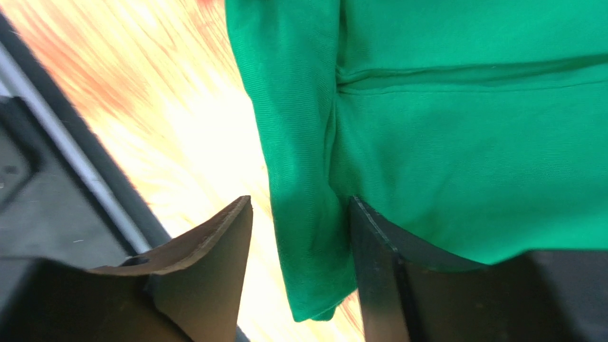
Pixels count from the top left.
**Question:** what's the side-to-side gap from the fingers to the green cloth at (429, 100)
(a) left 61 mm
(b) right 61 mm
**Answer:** b

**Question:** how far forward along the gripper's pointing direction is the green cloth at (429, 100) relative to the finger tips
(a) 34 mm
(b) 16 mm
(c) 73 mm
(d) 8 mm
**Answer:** a

